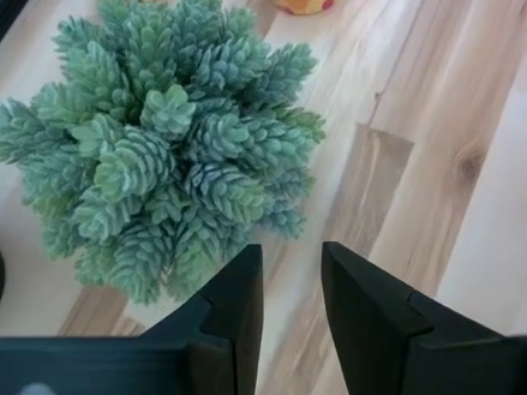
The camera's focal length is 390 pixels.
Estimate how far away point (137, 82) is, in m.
0.152
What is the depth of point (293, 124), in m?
0.171
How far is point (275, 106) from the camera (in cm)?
17.8
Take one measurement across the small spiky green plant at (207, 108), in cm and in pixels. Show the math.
Real size ≈ 13.7 cm
Endpoints: (34, 209), (309, 50)
Size in pixels = √((309 − 34)² + (209 − 50)²) = 318 px
